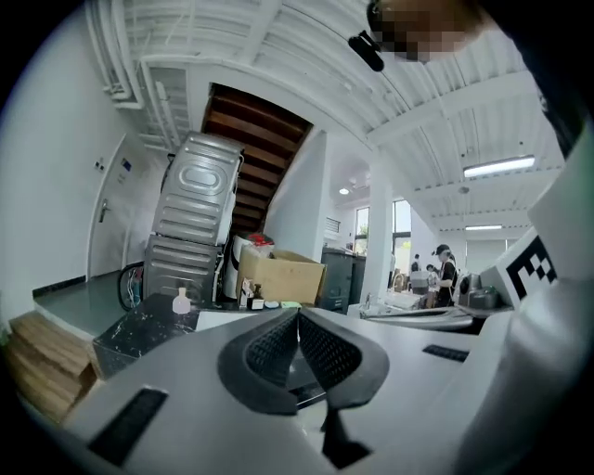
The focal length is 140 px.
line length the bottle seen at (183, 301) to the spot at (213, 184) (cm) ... 80
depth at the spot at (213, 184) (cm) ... 89
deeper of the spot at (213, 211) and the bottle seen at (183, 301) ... spot at (213, 211)
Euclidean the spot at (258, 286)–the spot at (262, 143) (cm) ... 174
